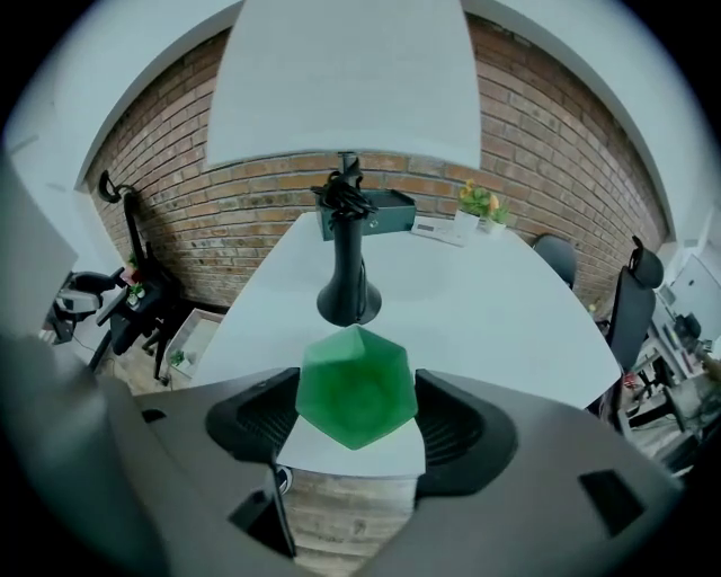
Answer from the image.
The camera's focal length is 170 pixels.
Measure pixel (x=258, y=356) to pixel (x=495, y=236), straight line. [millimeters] Straight line: 675 mm.
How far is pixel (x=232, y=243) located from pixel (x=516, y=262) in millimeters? Close to 1085 mm.
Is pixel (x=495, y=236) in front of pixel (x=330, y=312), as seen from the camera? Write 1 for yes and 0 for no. 0
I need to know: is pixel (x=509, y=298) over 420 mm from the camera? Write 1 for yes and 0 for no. 0
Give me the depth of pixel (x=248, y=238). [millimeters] That's 675 mm.
